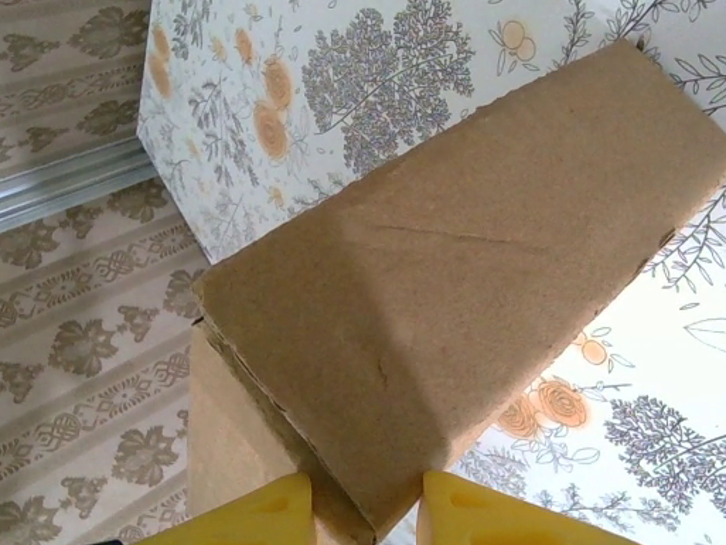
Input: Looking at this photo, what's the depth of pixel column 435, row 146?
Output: 12.2 centimeters.
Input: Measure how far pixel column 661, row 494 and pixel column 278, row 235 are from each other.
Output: 23.5 centimeters.
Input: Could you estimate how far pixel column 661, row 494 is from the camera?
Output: 24.6 centimeters.
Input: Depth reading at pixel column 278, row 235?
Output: 10.1 centimeters.
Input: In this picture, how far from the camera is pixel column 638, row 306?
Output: 21.4 centimeters.
